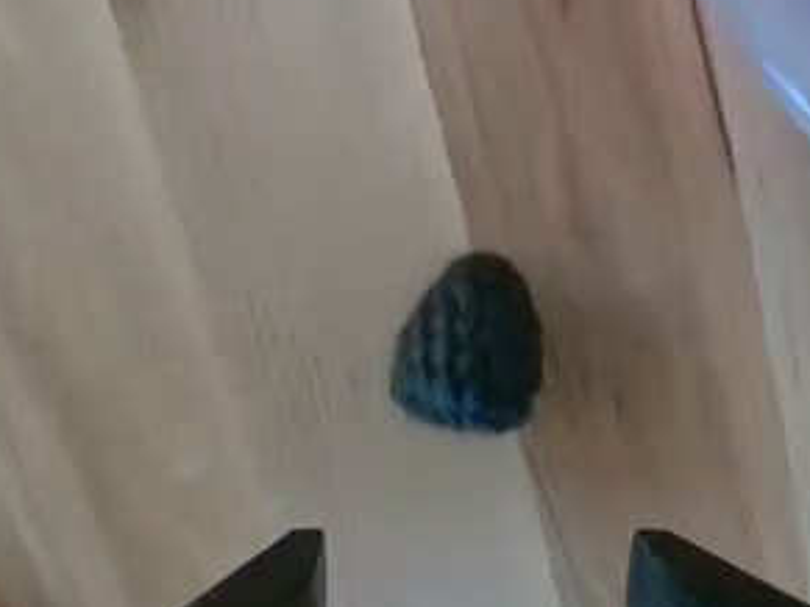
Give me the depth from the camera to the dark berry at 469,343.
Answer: Its depth is about 13.4 centimetres.
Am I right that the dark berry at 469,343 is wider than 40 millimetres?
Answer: no
